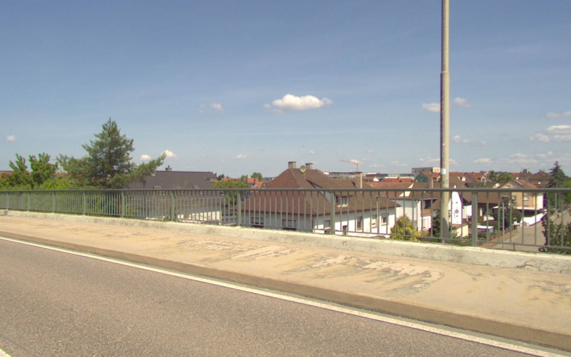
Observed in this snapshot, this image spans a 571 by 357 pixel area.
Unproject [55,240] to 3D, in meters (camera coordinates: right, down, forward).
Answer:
(-5.66, 1.49, 9.67)

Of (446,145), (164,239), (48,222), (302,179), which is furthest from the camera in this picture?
(302,179)

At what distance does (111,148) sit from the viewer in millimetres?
20199

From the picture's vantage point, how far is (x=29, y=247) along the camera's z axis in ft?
31.2

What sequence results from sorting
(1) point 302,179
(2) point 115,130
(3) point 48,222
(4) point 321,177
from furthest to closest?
(4) point 321,177, (1) point 302,179, (2) point 115,130, (3) point 48,222

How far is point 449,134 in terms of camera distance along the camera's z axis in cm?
717

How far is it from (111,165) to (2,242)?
10.1m

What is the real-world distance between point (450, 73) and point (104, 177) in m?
18.0

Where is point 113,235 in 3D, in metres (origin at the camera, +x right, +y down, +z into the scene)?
(-4.54, 1.47, 10.49)

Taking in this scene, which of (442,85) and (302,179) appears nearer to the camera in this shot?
(442,85)

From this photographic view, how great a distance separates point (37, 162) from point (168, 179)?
1827cm

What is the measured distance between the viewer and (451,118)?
7.27 meters

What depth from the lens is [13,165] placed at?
30.6 m

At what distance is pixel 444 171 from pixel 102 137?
16.8 meters

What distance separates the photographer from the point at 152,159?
72.0ft

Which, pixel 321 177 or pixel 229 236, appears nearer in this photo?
pixel 229 236

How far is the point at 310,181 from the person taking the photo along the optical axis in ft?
131

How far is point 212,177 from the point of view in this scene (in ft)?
189

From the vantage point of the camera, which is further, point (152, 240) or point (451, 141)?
point (152, 240)

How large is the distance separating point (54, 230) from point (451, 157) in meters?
11.0

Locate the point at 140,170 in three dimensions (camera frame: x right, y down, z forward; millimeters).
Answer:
(-7623, -388, 21042)

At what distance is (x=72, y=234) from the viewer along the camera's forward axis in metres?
10.8

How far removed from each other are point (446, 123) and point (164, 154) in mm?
17782
